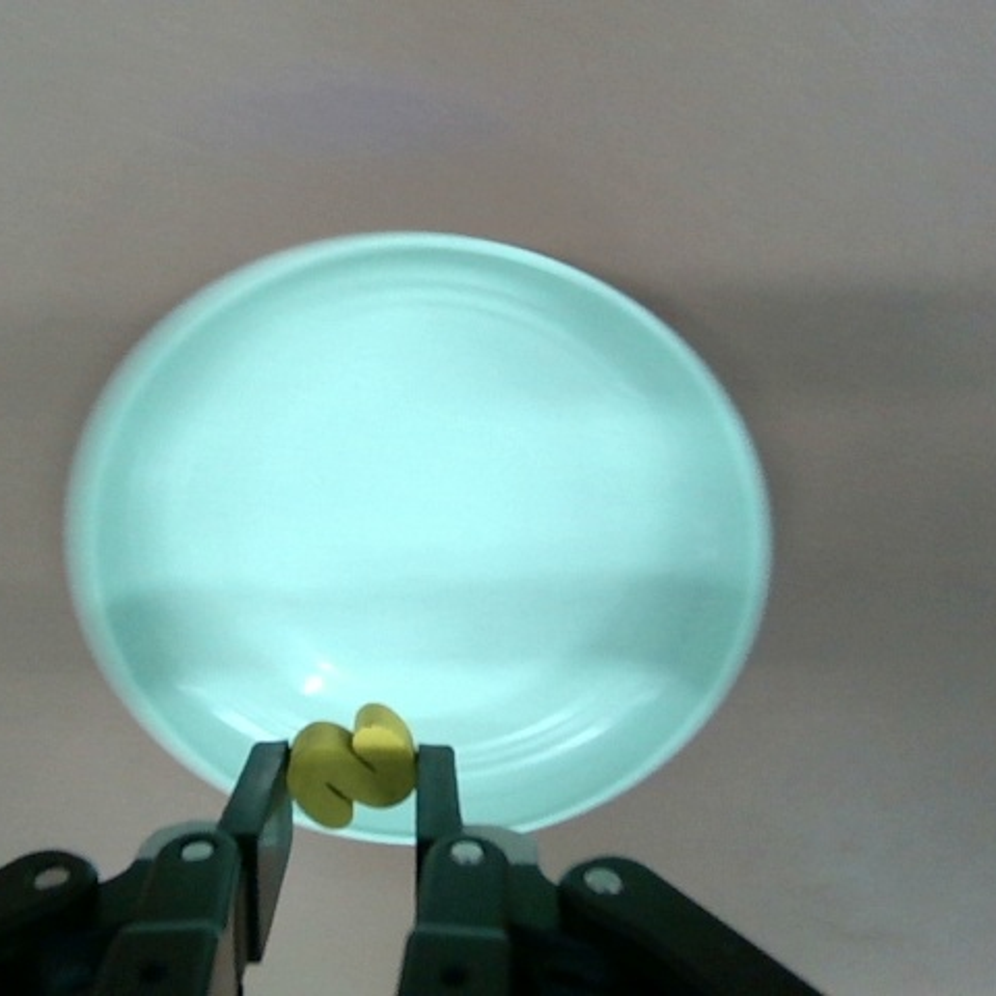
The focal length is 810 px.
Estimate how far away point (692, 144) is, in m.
0.205
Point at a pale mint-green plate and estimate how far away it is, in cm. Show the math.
Location: (420, 476)
Opposite edges: (74, 475), (769, 571)
Apparent size = sqrt((769 - 74)**2 + (571 - 475)**2) = 702 px
True size ~ 19.4 cm
Distance = focal length * true size / apparent size = 810 * 19.4 / 702 = 22.4 cm
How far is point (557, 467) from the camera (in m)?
0.239
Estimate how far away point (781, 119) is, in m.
0.202
